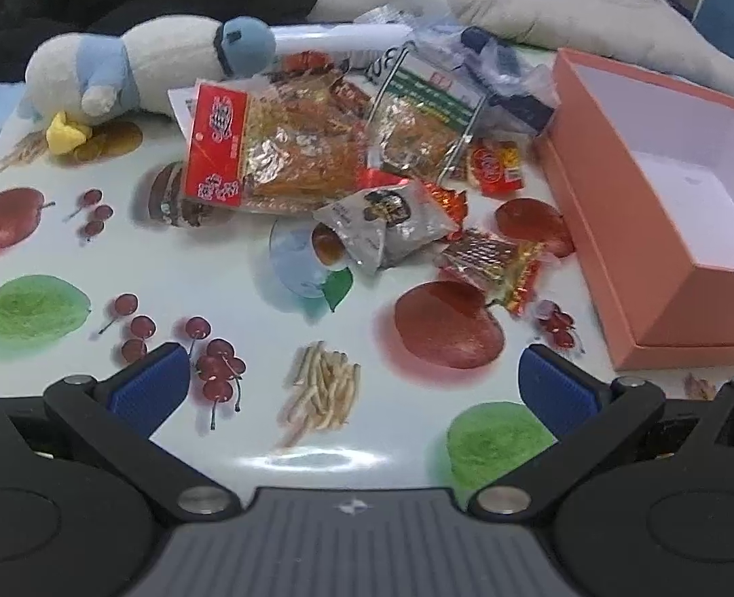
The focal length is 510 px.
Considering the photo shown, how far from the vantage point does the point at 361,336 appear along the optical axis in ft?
1.19

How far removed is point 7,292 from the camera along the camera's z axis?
0.33 meters

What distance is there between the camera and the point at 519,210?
48.1cm

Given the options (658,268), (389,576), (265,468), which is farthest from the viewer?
(658,268)

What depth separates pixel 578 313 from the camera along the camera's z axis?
40.3 centimetres

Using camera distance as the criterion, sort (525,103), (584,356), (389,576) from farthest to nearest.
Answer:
(525,103) > (584,356) > (389,576)

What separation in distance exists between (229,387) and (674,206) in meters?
0.53

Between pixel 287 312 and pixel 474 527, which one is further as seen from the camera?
pixel 287 312

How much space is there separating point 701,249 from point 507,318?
286 millimetres

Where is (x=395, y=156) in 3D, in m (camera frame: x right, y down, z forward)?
(0.027, -0.131, 0.461)

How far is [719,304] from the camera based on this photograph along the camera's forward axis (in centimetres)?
30.6

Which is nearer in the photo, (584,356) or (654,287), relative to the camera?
(654,287)

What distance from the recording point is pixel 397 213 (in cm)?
41.5

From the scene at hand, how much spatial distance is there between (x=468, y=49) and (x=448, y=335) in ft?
1.06

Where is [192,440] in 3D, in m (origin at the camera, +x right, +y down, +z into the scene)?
(-0.105, 0.089, 0.289)

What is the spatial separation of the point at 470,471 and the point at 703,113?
21.91 inches

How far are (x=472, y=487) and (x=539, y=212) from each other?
294 mm

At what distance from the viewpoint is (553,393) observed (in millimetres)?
120

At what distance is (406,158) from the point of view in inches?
18.07

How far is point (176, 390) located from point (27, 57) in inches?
24.90

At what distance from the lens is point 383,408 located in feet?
1.07

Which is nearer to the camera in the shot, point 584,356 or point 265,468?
point 265,468

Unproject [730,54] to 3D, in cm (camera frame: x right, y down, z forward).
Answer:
(134.8, -83.0, 133.9)
